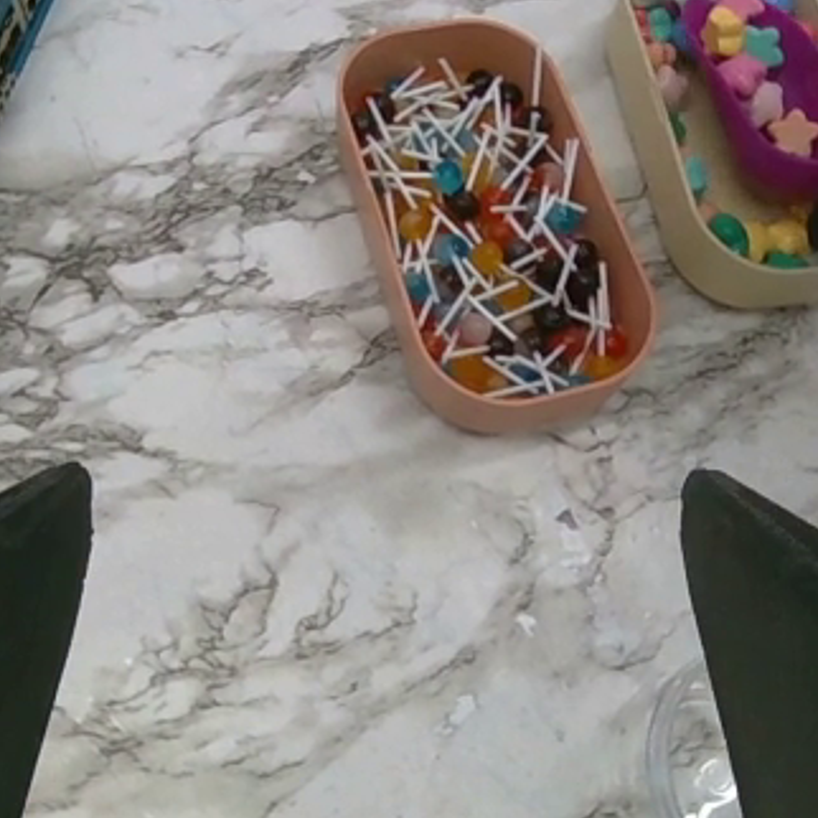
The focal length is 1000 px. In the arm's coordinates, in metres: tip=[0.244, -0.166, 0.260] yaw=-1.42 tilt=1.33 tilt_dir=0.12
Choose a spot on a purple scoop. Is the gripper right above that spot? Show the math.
Purple scoop: at (814, 90)
Going straight down, the gripper lands at: (336, 711)
Gap right in the picture ≈ 0.210 m
Gap up in the picture ≈ 0.268 m
Picture right, in the arm's axes = (cos(yaw), sin(yaw)) = (cos(-1.42), sin(-1.42)) = (0.150, -0.989)
Picture up, in the arm's axes = (-sin(yaw), cos(yaw)) = (0.989, 0.150)
Move = gap right × picture right + gap up × picture up = 0.210 × (0.150, -0.989) + 0.268 × (0.989, 0.150) = (0.297, -0.167) m
New position = tip + move = (0.244, -0.166) + (0.297, -0.167) = (0.541, -0.333) m
Length of the move = √(0.297² + (-0.167)²) = 0.341 m
Lined up (within 0.02 m)? 0.341 ≥ 0.02, so no
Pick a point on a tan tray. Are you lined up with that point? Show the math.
Tan tray: at (735, 280)
Going straight down, the gripper lands at: (336, 711)
Gap right in the picture ≈ 0.166 m
Gap up in the picture ≈ 0.176 m
Picture right, in the arm's axes = (cos(yaw), sin(yaw)) = (cos(-1.42), sin(-1.42)) = (0.150, -0.989)
Picture up, in the arm's axes = (-sin(yaw), cos(yaw)) = (0.989, 0.150)
Move = gap right × picture right + gap up × picture up = 0.166 × (0.150, -0.989) + 0.176 × (0.989, 0.150) = (0.199, -0.138) m
New position = tip + move = (0.244, -0.166) + (0.199, -0.138) = (0.443, -0.304) m
Length of the move = √(0.199² + (-0.138)²) = 0.242 m
Lined up (within 0.02 m)? 0.242 ≥ 0.02, so no
